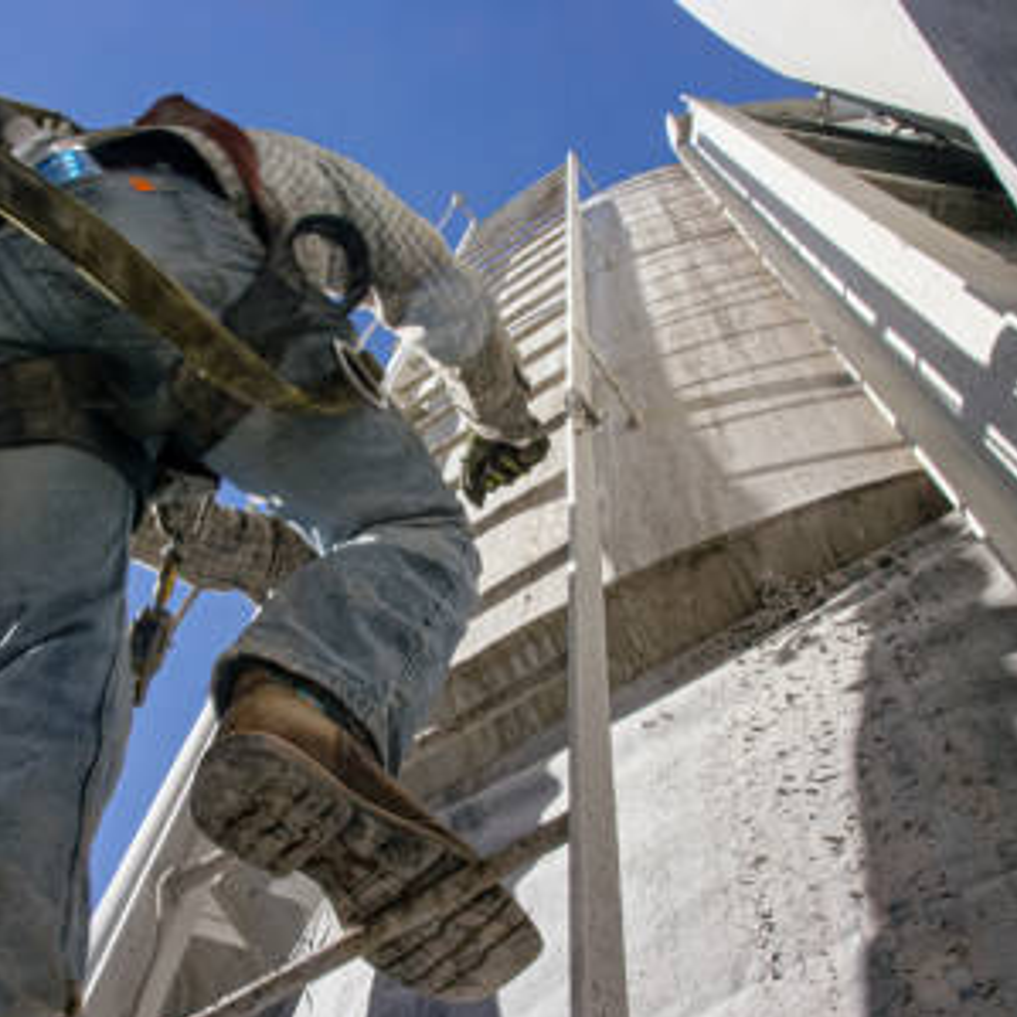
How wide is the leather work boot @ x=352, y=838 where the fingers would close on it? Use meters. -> About 0.093 meters
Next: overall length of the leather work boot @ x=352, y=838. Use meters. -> About 0.280 meters
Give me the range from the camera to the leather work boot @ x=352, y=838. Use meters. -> About 1.027 meters
